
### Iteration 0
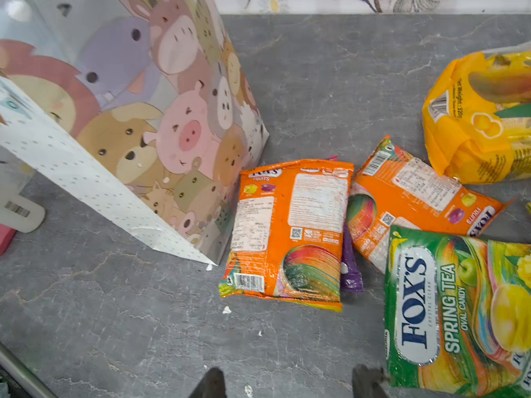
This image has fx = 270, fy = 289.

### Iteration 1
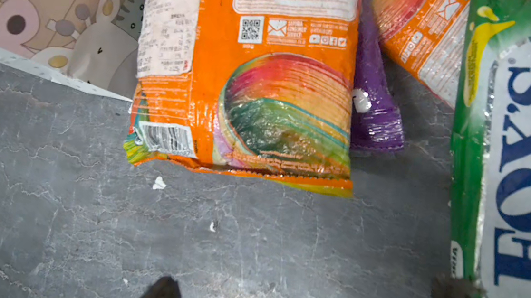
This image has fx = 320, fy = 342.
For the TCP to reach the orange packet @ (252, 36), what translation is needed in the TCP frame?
2.1 centimeters left / 5.0 centimeters up / 8.7 centimeters forward
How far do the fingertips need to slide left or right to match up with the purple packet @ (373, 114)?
3.6 centimeters right
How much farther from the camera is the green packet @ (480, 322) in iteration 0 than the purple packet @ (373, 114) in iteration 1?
7.4 centimeters
